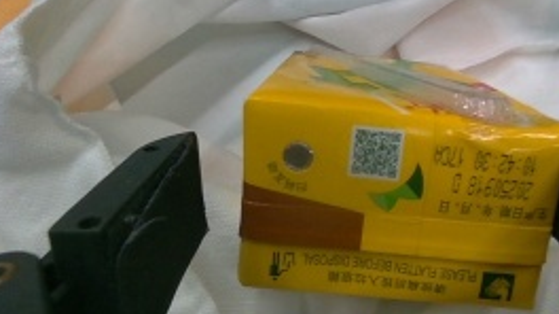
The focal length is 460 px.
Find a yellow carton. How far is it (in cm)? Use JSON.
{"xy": [405, 164], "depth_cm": 7.8}
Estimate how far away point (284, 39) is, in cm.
26.0
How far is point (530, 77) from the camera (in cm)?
20.7
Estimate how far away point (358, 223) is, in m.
0.09
